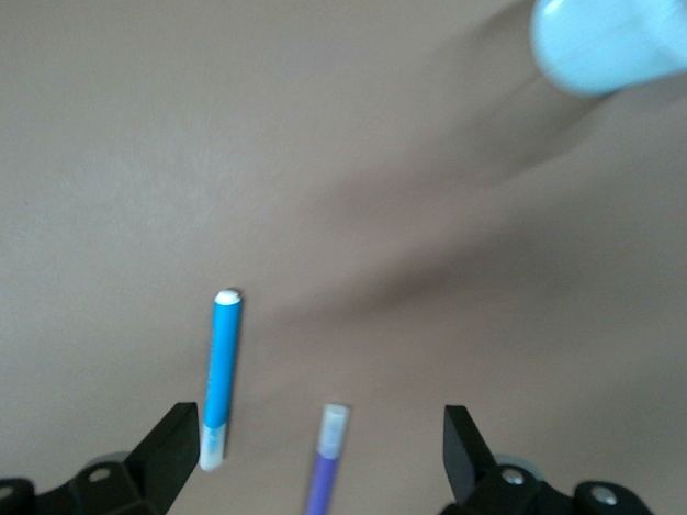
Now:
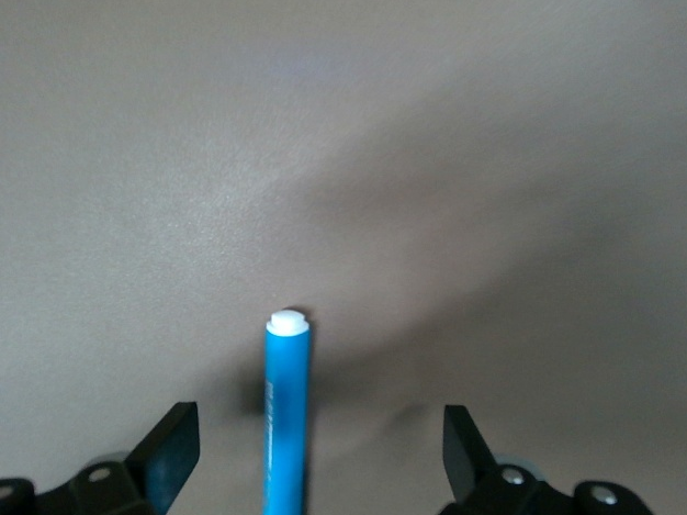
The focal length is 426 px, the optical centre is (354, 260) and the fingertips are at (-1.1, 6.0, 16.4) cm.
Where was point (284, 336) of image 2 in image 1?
[225, 305]
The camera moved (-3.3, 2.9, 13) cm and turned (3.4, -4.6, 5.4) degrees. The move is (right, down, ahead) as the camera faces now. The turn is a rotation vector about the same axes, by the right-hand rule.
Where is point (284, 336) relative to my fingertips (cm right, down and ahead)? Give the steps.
Same point in image 1: (225, 305)
Lens distortion: small
Without the rotation = (225, 305) rotated by (-3.4, 4.6, -5.4) degrees = (266, 340)
Parallax in x = 266 - 284 = -18 px
Pixels from centre = 266 - 354 = -88 px
Depth = (focal length * move right - pixels from centre * move ahead) / parallax = (426 * (-3.3) - (-88) * 13) / (-18) = (-1405.8 - (-1144)) / (-18) = -261.8 / (-18) = 14.5 cm
Right of the camera = (x - centre x) * depth / focal length = (284 - 354) * 14.5 / 426 = -2.4 cm
Down from the camera = (y - centre y) * depth / focal length = (336 - 260) * 14.5 / 426 = 2.6 cm
Offset = (right, down, depth) - fingertips = (-2.4, 2.6, 14.5) - (-1.1, 6.0, 16.4) = (-1.3, -3.4, -1.9) cm
Would closing now pinch that exact spot? no
